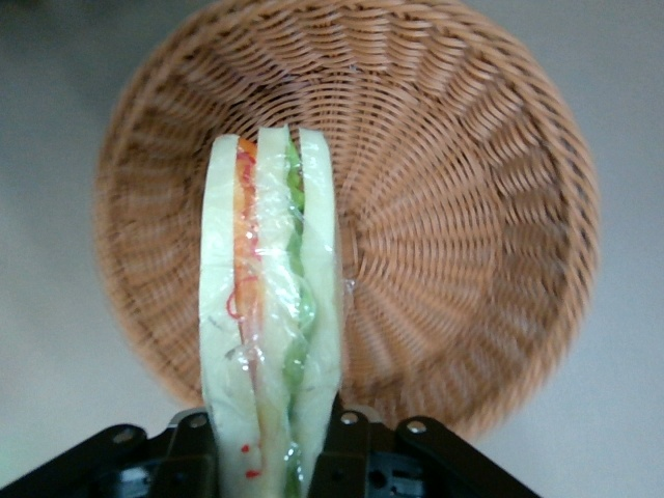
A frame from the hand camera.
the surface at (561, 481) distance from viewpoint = 31.6 centimeters
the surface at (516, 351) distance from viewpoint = 24.7 centimeters
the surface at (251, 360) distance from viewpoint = 11.3 centimeters
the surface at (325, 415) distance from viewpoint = 11.5 centimeters
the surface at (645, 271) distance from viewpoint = 26.6 centimeters
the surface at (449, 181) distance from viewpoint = 25.2 centimeters
